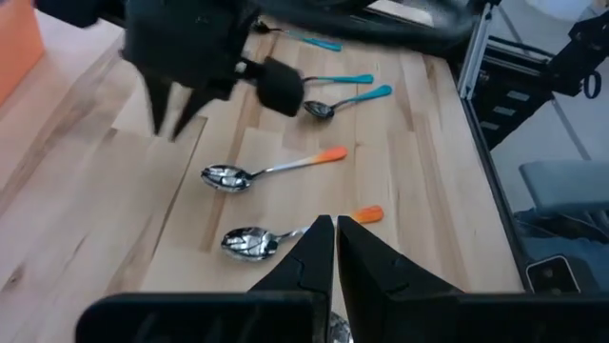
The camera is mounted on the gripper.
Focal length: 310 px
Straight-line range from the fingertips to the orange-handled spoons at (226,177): 20 centimeters.
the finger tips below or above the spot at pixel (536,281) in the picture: Above.
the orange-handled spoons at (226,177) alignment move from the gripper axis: 9 centimeters left, 5 centimeters down.
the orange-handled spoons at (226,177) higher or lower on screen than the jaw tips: Higher.
